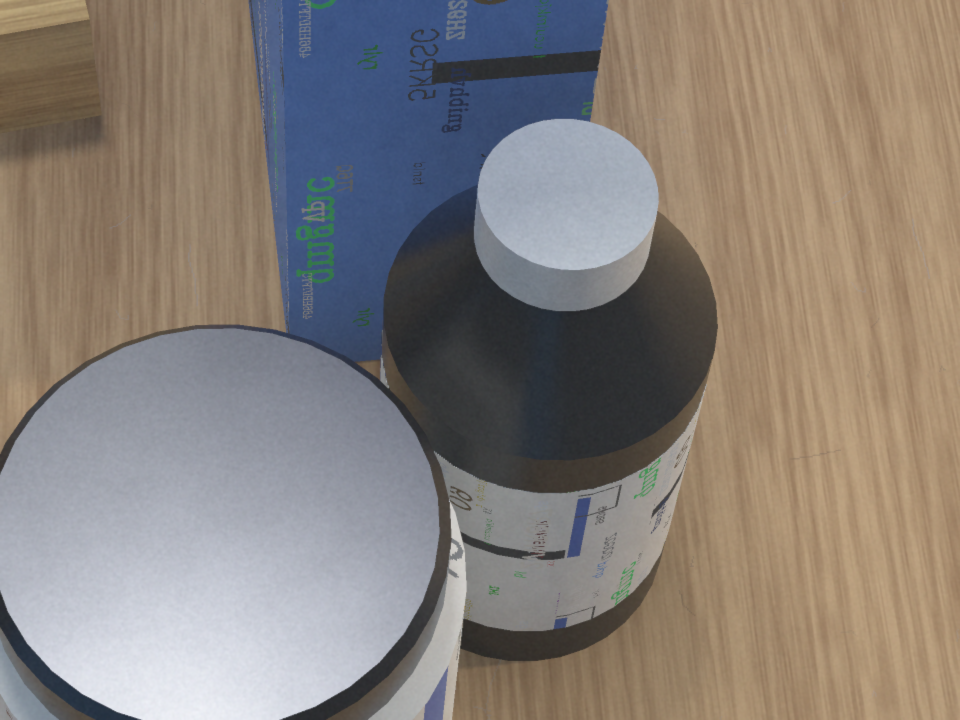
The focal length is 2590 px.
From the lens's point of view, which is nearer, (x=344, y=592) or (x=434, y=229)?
(x=344, y=592)

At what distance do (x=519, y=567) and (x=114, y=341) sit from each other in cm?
11.8

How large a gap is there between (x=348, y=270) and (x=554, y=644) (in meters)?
0.085

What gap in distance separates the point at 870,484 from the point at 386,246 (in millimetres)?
116

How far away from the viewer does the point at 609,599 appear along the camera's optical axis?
507 mm

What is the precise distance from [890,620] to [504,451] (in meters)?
0.121

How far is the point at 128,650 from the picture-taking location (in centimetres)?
39.3

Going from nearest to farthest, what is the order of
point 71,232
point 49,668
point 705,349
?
point 49,668 → point 705,349 → point 71,232

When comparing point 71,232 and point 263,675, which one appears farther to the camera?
point 71,232

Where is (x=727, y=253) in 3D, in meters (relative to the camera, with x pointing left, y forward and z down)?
(-0.055, 0.573, -0.024)

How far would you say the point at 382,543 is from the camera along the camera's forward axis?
404mm

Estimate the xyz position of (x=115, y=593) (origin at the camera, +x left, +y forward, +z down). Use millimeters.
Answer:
(56, 398, 36)

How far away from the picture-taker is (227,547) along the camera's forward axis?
403 mm

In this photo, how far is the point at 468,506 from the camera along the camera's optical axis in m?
0.469

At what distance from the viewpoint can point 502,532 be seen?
47.2 cm

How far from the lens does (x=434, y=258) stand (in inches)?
17.76

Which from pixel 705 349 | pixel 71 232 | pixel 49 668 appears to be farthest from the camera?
pixel 71 232

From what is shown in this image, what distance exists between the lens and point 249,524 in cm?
40.5

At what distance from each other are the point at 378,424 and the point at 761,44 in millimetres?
221

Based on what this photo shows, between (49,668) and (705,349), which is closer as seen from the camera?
(49,668)

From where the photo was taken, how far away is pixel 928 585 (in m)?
0.535

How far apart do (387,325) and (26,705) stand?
0.096m

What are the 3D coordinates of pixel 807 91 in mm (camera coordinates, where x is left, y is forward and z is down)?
(-75, 596, -62)
